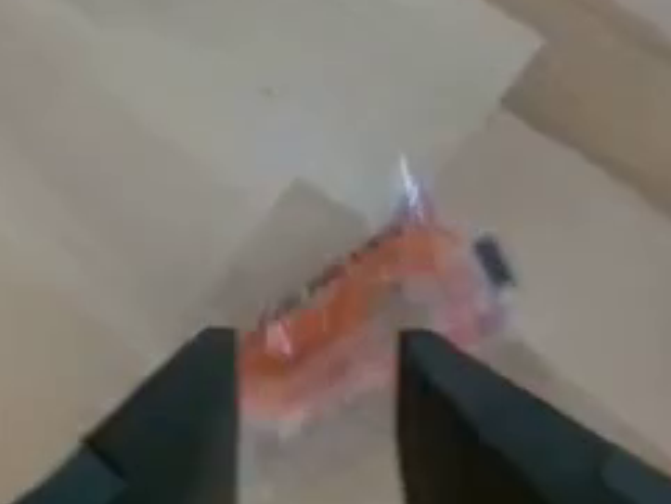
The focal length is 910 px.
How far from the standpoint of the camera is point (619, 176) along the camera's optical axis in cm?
15.5

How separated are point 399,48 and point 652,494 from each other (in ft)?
0.343

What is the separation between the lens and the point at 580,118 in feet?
0.510

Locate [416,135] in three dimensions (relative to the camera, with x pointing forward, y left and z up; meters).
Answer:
(0.158, -0.013, 0.020)

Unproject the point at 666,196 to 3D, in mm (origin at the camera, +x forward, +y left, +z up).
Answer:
(154, -54, 9)

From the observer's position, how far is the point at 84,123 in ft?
0.540

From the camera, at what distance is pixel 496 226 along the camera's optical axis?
157 millimetres

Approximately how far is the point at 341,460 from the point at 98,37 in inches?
3.48

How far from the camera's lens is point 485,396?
87mm

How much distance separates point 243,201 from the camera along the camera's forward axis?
0.530 ft

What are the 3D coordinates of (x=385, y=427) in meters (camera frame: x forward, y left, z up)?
(0.159, -0.008, -0.030)

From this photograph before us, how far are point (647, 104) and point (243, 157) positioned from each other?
0.069 meters

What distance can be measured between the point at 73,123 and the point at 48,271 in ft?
0.092

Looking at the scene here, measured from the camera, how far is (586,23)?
6.11 inches

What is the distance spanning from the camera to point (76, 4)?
16.5 centimetres

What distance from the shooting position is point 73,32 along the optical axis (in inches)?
6.48

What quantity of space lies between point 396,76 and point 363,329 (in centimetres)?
4.4

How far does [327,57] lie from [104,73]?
0.041 m
